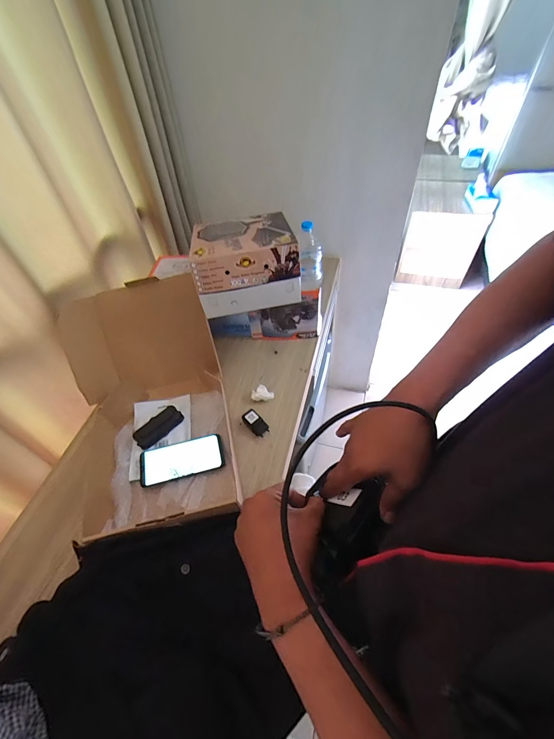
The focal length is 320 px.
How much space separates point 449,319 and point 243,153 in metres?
1.740

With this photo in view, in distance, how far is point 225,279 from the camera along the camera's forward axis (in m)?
0.636

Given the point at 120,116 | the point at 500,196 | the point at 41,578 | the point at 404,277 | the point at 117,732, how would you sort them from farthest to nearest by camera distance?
the point at 404,277, the point at 500,196, the point at 120,116, the point at 41,578, the point at 117,732

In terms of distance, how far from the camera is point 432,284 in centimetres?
183.4

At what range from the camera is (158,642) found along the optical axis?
45.3 cm

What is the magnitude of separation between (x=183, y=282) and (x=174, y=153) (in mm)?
380

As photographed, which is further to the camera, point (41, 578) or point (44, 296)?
point (44, 296)

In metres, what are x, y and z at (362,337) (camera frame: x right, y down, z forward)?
(0.350, -0.129, 1.302)

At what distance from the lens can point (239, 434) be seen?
2.320 ft

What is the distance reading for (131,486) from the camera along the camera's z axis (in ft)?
2.111

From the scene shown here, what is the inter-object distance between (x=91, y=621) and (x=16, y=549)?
0.268 metres

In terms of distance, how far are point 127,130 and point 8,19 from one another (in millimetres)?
244

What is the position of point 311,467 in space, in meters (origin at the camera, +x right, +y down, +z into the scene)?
(0.136, 0.386, 1.252)

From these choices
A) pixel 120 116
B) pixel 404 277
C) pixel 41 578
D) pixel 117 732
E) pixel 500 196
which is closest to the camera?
pixel 117 732

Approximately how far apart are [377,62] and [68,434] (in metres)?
1.049

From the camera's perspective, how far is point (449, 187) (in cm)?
153.0

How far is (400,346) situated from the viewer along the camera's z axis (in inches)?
85.87

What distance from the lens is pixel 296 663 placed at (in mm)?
256

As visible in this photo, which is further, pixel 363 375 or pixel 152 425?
pixel 363 375

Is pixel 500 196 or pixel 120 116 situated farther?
pixel 500 196

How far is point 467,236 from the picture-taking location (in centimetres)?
157.2

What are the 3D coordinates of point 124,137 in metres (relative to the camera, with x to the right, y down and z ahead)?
(-0.362, -0.548, 0.751)

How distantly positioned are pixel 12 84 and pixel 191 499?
80.9 centimetres
